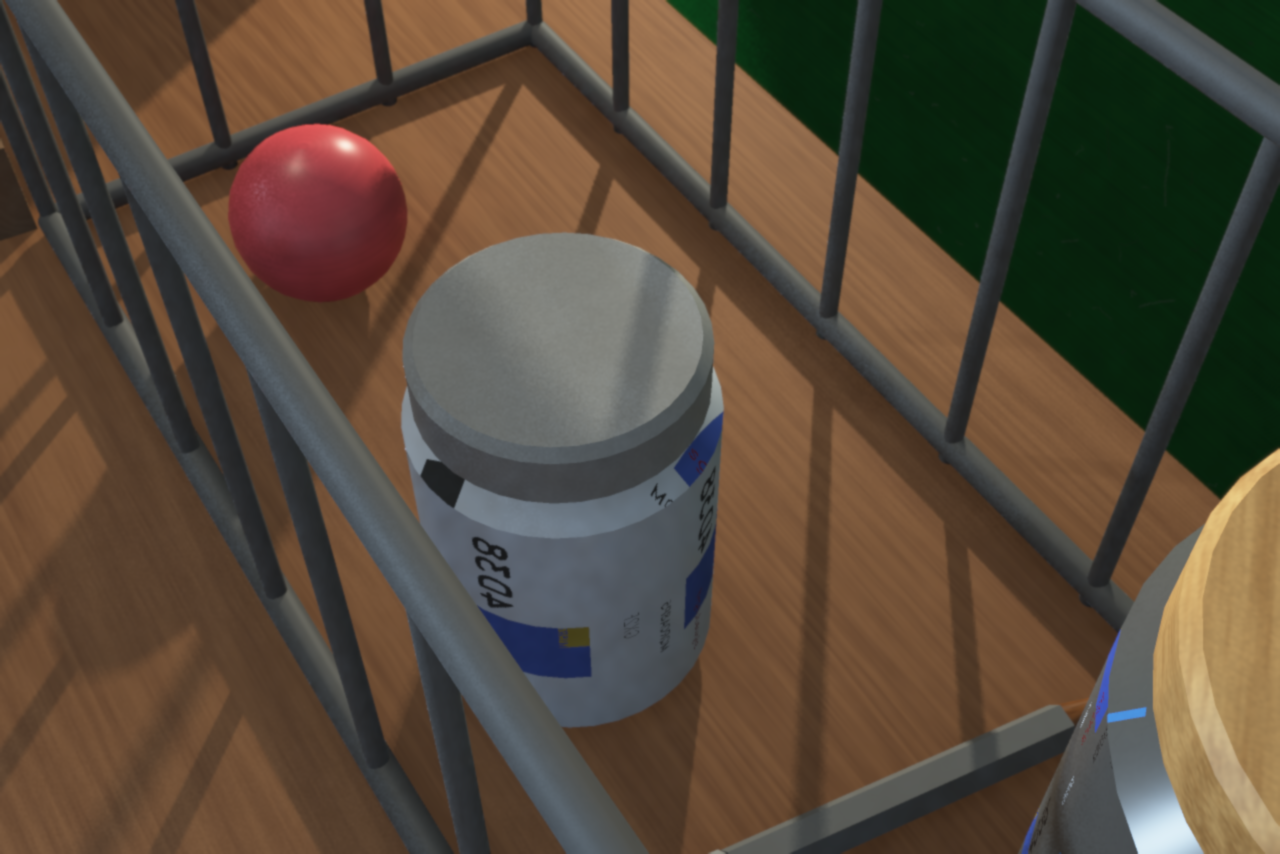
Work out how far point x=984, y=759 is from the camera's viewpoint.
~311 mm
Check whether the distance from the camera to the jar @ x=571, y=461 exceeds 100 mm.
Yes
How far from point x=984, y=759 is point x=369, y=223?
~193 mm
